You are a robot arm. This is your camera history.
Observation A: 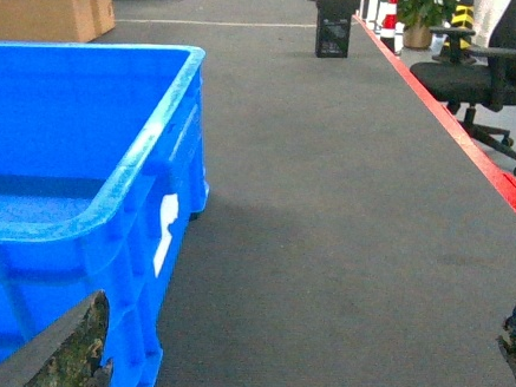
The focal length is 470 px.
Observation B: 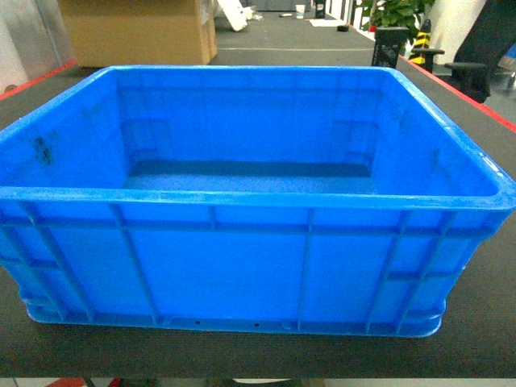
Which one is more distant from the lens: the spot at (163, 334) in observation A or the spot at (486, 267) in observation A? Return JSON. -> {"estimate": "spot at (486, 267) in observation A"}
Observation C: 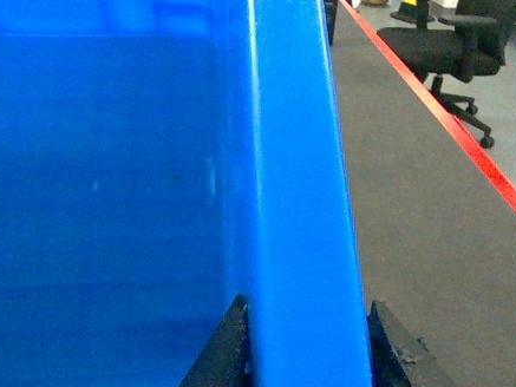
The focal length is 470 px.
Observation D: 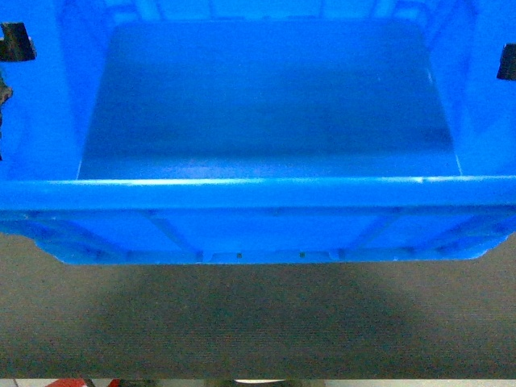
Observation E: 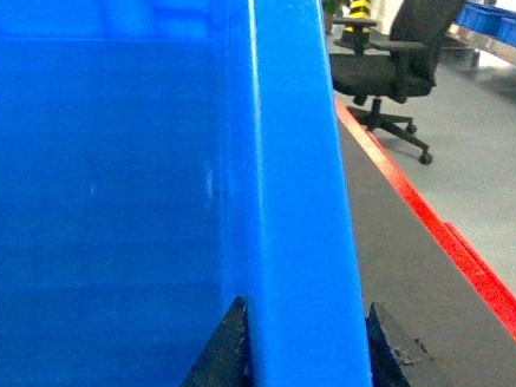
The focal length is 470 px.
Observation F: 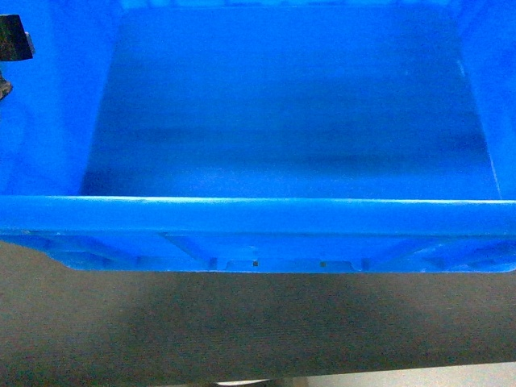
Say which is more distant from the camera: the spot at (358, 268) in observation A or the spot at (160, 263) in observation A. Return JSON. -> {"estimate": "spot at (358, 268) in observation A"}
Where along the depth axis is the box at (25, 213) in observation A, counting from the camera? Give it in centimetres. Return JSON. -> {"estimate_cm": 51.1}
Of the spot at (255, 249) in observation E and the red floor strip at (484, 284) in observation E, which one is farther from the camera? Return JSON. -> {"estimate": "red floor strip at (484, 284) in observation E"}
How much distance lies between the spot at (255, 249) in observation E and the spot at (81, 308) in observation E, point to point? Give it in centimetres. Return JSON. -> {"estimate_cm": 17.4}
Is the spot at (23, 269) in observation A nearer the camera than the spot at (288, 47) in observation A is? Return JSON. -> {"estimate": true}
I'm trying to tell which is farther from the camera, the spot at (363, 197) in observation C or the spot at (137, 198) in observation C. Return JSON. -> {"estimate": "spot at (363, 197) in observation C"}
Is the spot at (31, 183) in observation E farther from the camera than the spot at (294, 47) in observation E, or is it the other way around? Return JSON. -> {"estimate": "spot at (31, 183) in observation E"}
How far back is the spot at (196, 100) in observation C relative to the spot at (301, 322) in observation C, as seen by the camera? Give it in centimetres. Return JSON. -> {"estimate_cm": 19.3}
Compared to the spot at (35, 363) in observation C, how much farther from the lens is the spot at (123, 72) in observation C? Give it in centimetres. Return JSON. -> {"estimate_cm": 5.7}
